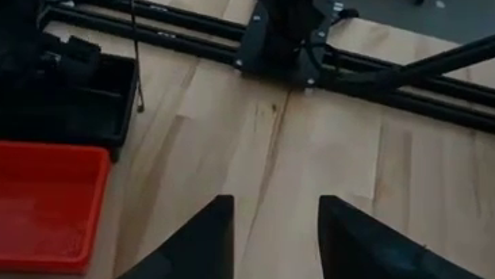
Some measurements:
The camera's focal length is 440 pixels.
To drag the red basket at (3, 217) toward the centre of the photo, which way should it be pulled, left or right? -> Right
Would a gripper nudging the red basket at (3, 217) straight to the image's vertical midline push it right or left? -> Right
